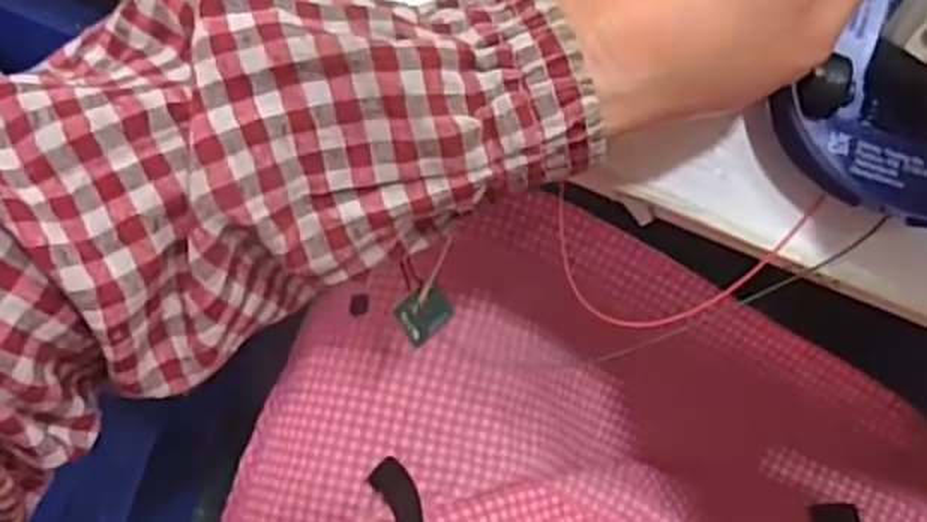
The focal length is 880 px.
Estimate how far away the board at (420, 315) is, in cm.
33.9
